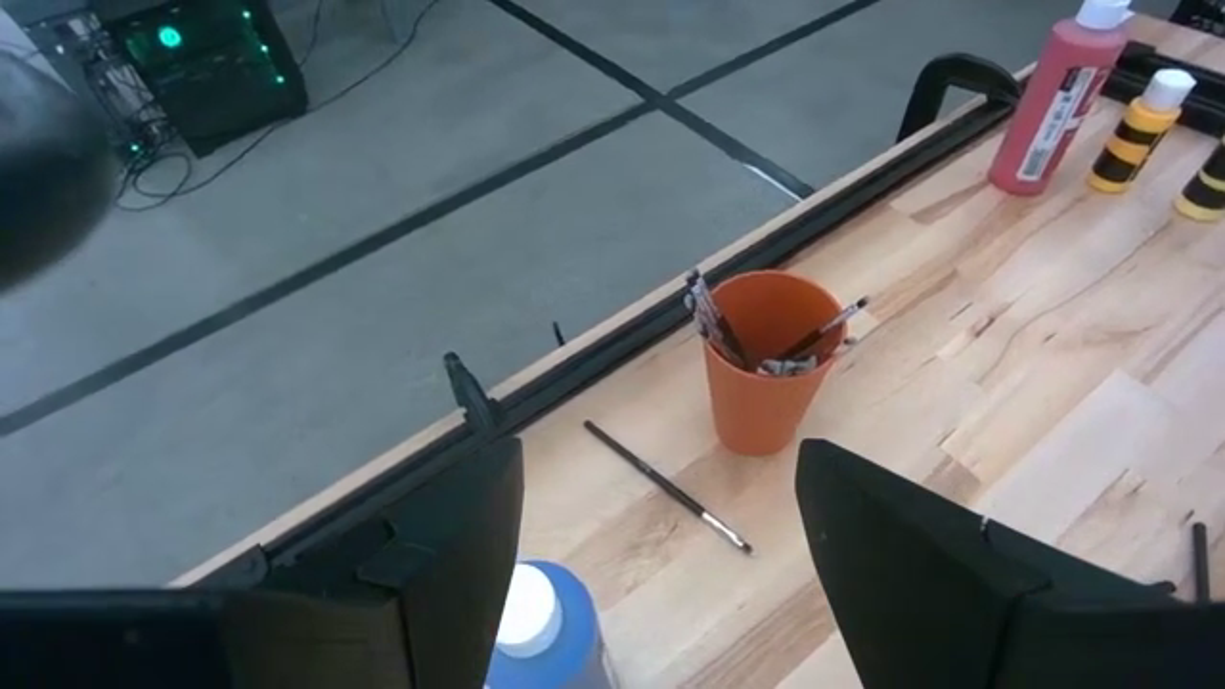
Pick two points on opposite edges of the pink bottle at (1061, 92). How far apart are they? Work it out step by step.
Actual size ≈ 4.9 cm
Edges: (1031, 76), (1088, 107)
Size in the image = sqrt((1088 - 1031)^2 + (107 - 76)^2) = 65 px
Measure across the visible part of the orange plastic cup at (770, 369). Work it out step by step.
Actual size ≈ 12.0 cm
Edges: (758, 454), (784, 272)
Size in the image = sqrt((784 - 758)^2 + (454 - 272)^2) = 184 px
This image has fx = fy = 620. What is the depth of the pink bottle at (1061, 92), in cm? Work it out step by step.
Depth = focal length * actual size / size in the image = 620 * 4.9 / 65 = 46.7 cm
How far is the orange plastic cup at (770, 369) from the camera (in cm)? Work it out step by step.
Depth = focal length * actual size / size in the image = 620 * 12.0 / 184 = 40.4 cm
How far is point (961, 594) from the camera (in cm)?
6.6
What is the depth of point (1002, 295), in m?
0.49
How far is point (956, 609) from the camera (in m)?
0.07
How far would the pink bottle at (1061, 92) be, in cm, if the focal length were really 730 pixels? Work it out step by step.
Depth = focal length * actual size / size in the image = 730 * 4.9 / 65 = 55.0 cm
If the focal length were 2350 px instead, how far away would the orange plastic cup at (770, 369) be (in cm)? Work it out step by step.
Depth = focal length * actual size / size in the image = 2350 * 12.0 / 184 = 153.3 cm
